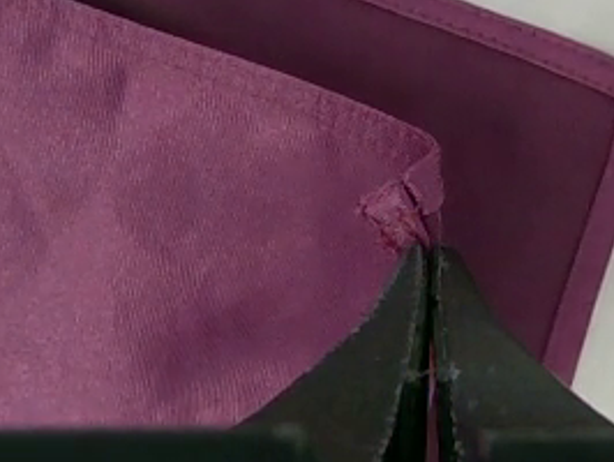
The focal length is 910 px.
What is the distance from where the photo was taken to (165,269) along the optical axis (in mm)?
200

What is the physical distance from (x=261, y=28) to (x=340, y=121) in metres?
0.029

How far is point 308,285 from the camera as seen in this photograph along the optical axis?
199mm

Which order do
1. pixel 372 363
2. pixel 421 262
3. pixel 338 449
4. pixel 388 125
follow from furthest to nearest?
pixel 388 125 → pixel 421 262 → pixel 372 363 → pixel 338 449

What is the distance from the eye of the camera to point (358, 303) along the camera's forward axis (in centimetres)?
19.9

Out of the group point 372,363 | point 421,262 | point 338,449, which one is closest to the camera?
point 338,449

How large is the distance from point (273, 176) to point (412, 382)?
0.346 ft

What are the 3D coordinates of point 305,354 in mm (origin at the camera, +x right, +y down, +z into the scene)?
(0, 26, 201)

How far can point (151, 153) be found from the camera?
19.8cm

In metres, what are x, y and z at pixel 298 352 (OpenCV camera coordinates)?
(-0.001, 0.026, 0.201)

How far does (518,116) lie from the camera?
20.1 cm

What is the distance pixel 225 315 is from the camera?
0.201 meters

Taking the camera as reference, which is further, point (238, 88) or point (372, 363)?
point (238, 88)

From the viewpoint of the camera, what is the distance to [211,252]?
7.83 inches

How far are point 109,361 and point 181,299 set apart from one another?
2.0cm

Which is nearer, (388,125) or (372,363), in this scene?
(372,363)

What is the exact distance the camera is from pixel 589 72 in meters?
0.199

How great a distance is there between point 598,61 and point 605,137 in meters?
0.018

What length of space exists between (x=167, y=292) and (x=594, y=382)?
100 mm

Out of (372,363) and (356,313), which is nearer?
(372,363)

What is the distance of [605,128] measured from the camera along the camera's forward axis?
0.201 m

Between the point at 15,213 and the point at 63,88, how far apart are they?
29mm

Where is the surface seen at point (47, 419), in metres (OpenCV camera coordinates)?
(-0.054, 0.039, 0.206)
